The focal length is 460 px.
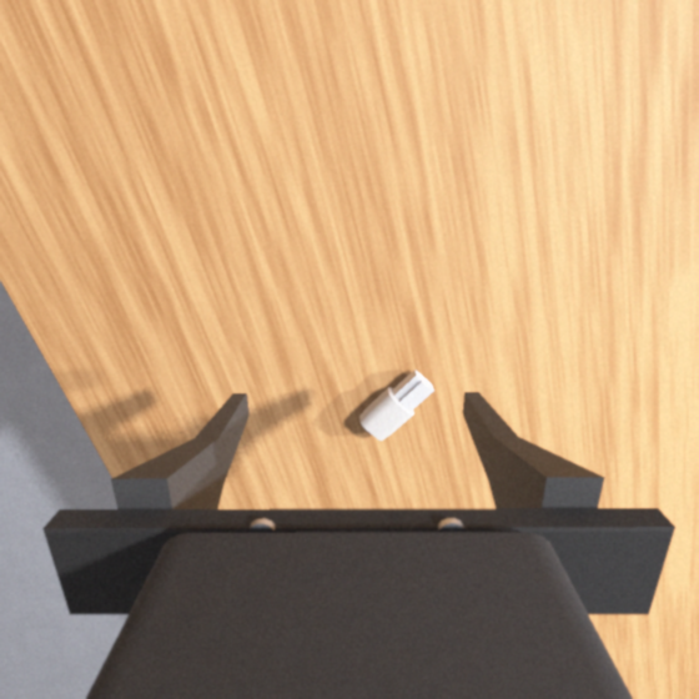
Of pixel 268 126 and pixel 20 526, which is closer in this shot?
pixel 268 126

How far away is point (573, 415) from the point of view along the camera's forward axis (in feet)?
0.752

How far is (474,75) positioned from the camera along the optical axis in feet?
0.571

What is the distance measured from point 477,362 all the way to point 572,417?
0.059 metres

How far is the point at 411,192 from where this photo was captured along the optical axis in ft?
0.623

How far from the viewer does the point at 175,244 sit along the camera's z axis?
199 mm

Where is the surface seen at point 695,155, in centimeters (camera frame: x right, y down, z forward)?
(13.9, -7.8, 18.4)

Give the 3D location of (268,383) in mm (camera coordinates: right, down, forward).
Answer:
(-39, 17, 224)

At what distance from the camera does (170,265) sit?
20.2cm

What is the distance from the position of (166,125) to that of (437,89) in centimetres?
10.7

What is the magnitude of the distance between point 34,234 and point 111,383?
0.075 m

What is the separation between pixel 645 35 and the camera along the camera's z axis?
0.169 m

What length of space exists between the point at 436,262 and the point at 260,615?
165 mm

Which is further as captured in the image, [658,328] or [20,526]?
[20,526]

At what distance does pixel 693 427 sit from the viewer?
9.11 inches

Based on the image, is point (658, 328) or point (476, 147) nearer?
point (476, 147)

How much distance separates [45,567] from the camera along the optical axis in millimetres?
1200
